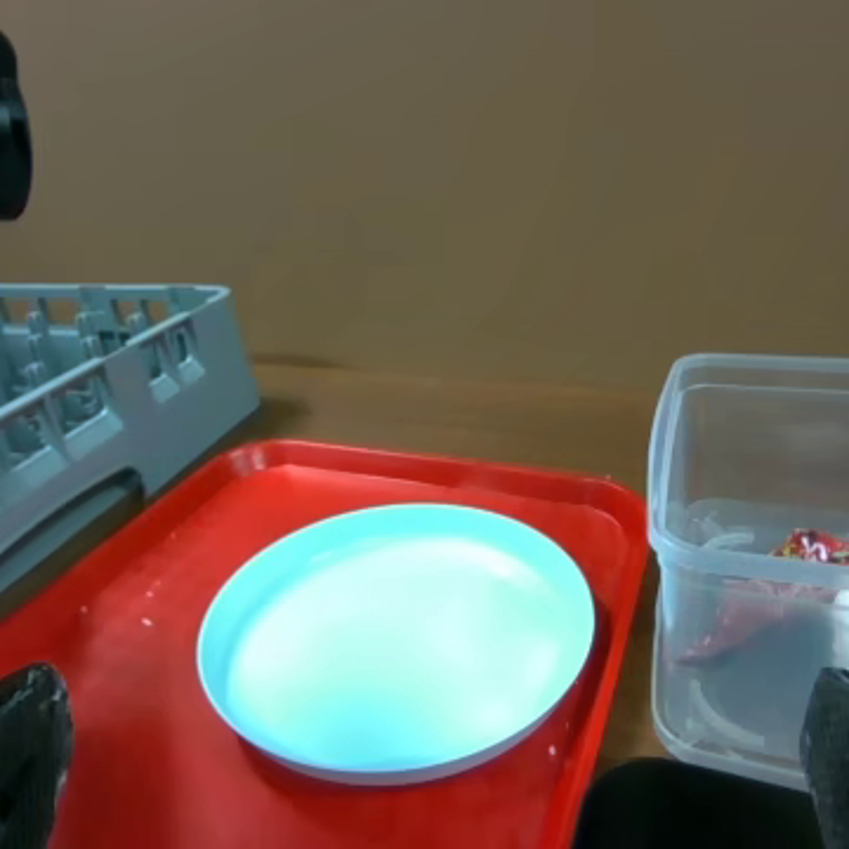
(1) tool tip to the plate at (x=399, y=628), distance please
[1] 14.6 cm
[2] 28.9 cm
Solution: 2
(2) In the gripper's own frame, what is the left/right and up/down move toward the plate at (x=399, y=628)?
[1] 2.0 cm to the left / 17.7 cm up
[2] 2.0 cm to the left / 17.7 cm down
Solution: 2
